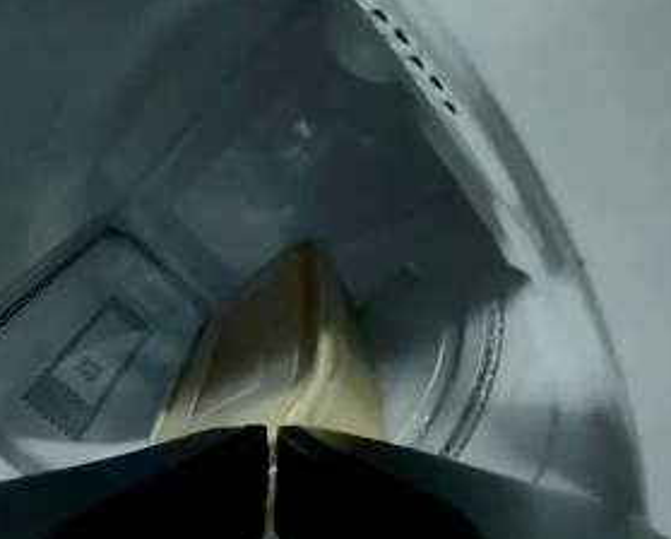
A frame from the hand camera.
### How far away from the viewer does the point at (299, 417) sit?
~5.1 in.

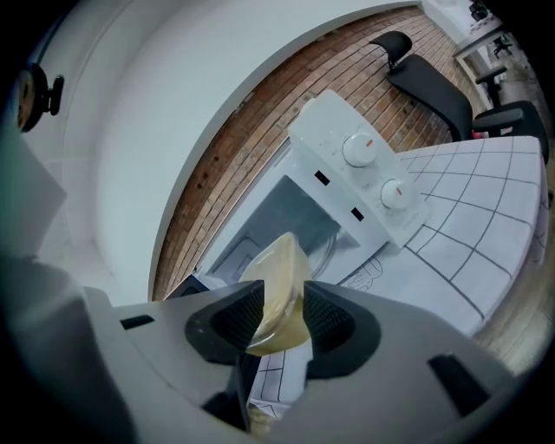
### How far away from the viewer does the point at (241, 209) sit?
~8.1 in.

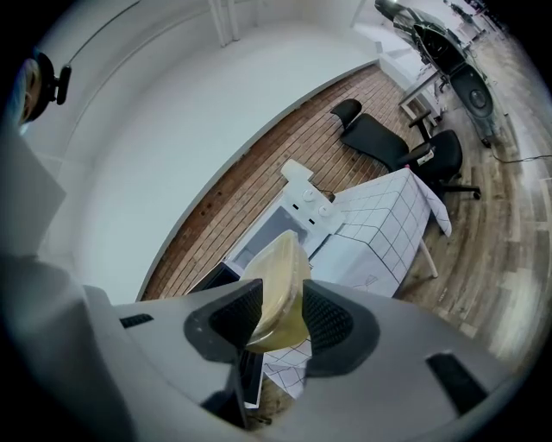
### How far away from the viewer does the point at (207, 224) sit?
~35.0 in.

